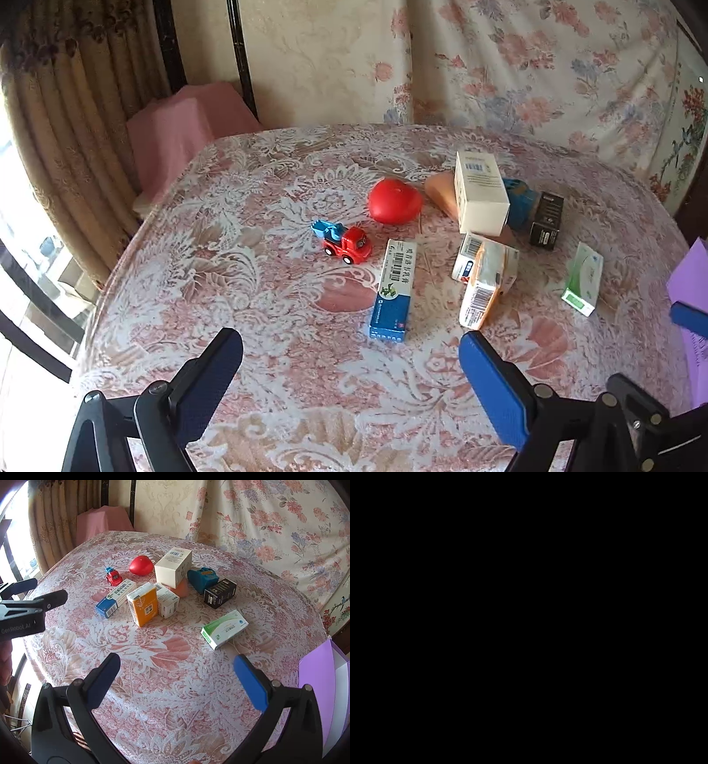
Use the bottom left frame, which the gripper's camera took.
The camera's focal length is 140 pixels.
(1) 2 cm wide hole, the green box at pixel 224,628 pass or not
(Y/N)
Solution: N.
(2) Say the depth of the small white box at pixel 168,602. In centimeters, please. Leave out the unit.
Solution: 26
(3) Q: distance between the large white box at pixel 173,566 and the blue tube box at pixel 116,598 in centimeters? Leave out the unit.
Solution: 14
